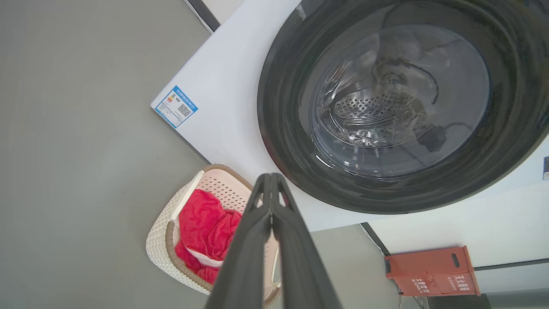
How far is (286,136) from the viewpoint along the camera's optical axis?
515 millimetres

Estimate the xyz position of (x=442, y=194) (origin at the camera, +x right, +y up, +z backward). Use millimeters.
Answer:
(374, -70, -455)

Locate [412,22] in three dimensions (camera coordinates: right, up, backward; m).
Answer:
(0.227, 0.231, -0.332)

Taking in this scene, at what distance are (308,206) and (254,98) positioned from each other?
37.1 centimetres

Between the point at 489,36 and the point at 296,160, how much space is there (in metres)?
0.41

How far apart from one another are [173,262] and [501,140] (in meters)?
0.66

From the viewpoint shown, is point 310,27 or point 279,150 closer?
point 310,27

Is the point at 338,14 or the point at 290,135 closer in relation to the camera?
the point at 338,14

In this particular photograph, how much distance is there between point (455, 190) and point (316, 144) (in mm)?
320

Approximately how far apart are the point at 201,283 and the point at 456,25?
0.64 meters

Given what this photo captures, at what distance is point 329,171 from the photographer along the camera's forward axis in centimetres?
55.2

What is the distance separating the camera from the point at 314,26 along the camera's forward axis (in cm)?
37.3

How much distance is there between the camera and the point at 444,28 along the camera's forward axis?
322 mm

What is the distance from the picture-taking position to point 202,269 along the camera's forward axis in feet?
1.57

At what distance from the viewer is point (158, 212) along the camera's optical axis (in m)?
0.53

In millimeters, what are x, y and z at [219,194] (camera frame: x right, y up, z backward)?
(-157, -91, -608)

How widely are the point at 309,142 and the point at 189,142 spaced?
391mm

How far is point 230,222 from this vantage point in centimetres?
59.3

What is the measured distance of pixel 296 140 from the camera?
51.9 centimetres

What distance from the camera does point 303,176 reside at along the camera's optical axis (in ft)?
1.82
